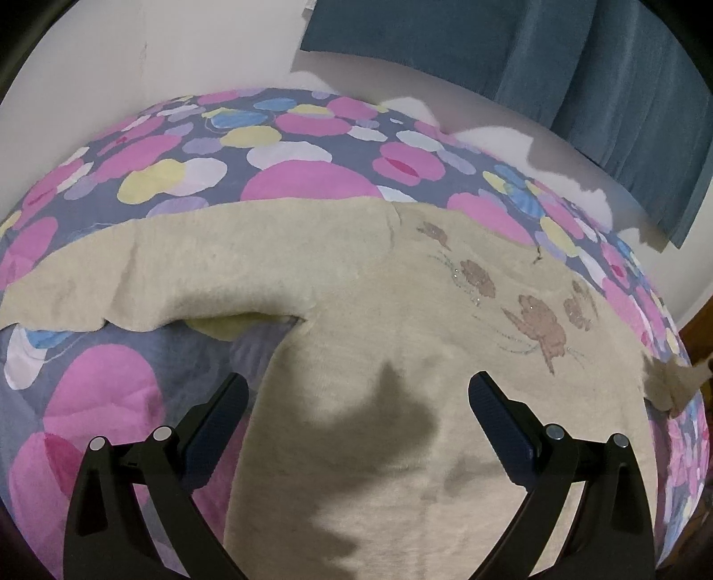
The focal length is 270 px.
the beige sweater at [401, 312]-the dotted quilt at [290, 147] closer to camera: The beige sweater.
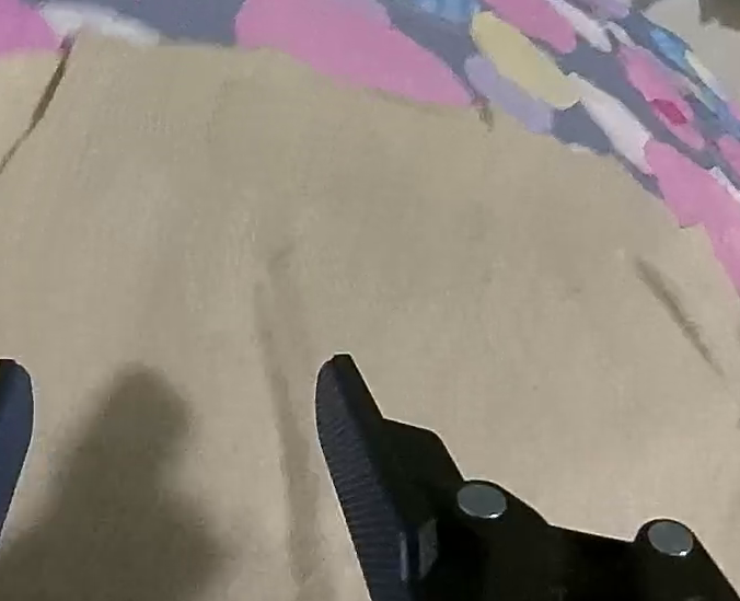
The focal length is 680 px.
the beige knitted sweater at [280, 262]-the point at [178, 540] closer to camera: The point at [178, 540].
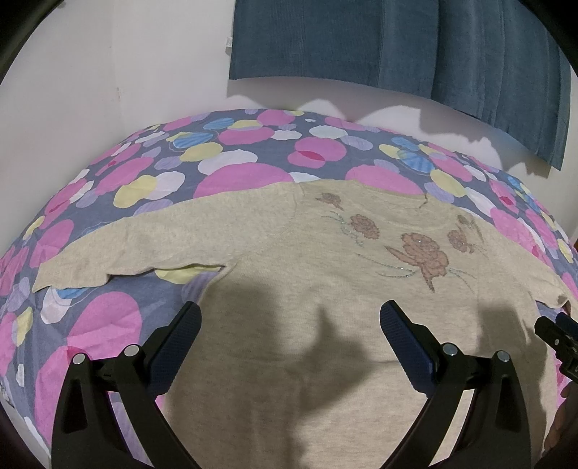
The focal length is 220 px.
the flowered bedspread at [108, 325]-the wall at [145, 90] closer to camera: The flowered bedspread.
